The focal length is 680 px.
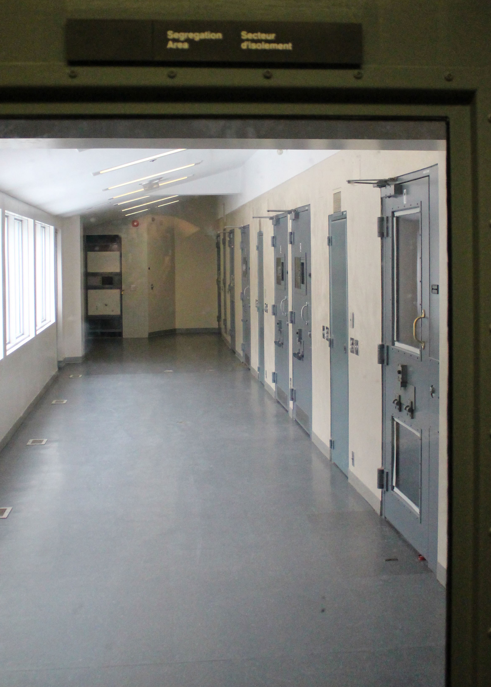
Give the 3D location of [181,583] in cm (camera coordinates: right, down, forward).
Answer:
(-37, 138, 402)

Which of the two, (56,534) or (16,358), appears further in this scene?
(16,358)

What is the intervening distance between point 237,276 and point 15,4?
12.5 m

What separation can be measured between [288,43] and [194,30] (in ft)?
0.55

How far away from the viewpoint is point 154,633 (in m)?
3.49

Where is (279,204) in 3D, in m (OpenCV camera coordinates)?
(0.43, -1.75, 8.40)

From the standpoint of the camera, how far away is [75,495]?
5.57 m

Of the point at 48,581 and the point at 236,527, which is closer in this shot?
the point at 48,581

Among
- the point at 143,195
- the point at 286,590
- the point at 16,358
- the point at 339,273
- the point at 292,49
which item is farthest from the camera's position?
the point at 143,195

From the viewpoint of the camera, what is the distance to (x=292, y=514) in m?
5.07

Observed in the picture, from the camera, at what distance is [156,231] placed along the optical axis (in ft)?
56.4

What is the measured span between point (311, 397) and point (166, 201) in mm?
9996

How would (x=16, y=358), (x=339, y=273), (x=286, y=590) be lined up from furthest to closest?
(x=16, y=358) → (x=339, y=273) → (x=286, y=590)

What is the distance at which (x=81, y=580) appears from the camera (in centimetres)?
408

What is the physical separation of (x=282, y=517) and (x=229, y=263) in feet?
34.0

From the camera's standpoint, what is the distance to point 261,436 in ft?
24.4

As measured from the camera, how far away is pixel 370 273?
504 cm

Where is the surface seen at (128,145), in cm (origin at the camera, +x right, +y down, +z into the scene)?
(-66, -112, 376)

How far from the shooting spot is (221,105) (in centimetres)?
121

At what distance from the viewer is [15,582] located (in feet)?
13.3

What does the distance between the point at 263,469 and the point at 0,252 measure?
3.31 meters

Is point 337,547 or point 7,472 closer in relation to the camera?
point 337,547

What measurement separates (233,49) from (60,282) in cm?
1166
